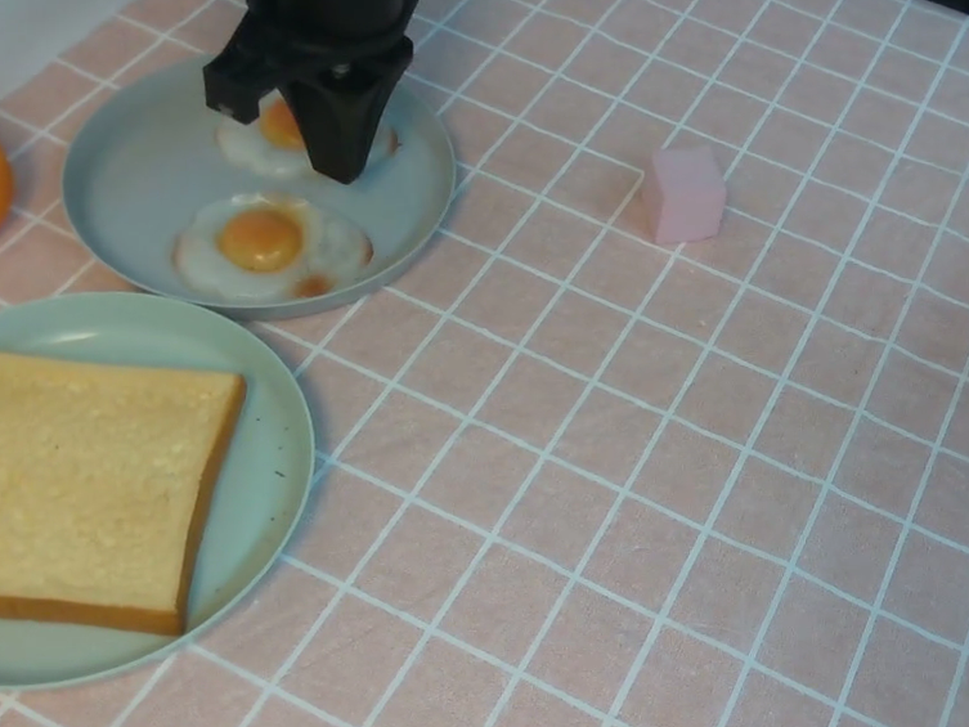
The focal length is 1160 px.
1. Nudge the pink cube @ (x=682, y=188) a little rightward in the picture: are the egg @ (x=265, y=248) and the pink cube @ (x=682, y=188) then further apart or closer together?
further apart
2. If you're looking at the egg @ (x=265, y=248) in the image and want to look at the pink cube @ (x=682, y=188) next, which way do you shift your gaze, left or right?
right
